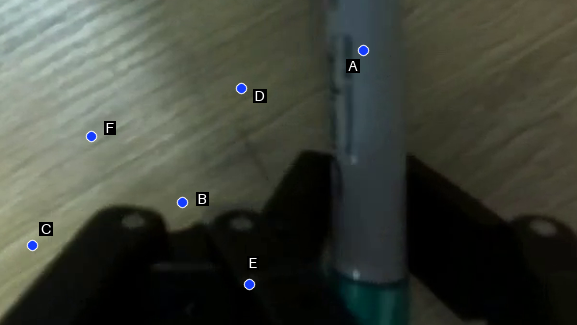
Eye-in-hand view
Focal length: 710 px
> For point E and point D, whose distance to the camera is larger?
Point D.
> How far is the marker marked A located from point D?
3.4 centimeters.
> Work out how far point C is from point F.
2.9 centimeters.
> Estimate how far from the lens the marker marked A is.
14.9 centimeters.
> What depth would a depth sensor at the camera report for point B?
16.8 centimeters.
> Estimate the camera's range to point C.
16.2 centimeters.
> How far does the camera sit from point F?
16.4 centimeters.
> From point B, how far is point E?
6.4 centimeters.
